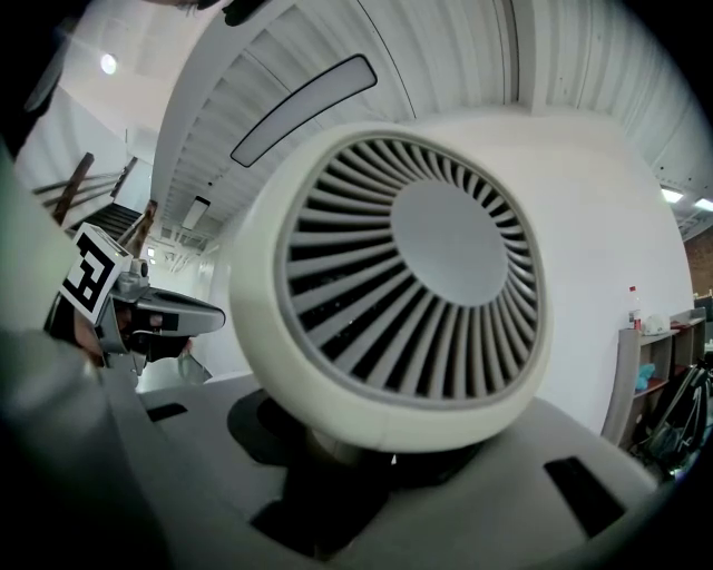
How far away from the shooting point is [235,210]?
7.870 feet

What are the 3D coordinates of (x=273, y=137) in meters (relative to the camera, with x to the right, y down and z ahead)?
(-0.595, -1.013, 0.886)

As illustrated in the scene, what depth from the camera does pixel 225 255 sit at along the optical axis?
2.25 metres

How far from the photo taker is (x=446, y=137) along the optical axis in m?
0.82

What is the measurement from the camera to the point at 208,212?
2296 mm

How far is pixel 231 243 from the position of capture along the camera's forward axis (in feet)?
7.38

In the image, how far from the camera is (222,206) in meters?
2.22

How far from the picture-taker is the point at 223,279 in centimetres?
206.6

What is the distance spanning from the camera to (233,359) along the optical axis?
1.46m

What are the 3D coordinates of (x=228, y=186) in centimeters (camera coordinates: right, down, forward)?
(-180.7, -133.8, 181.9)

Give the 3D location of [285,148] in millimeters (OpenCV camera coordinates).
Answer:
(-750, -1376, 1385)

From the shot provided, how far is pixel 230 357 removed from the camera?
59.15 inches
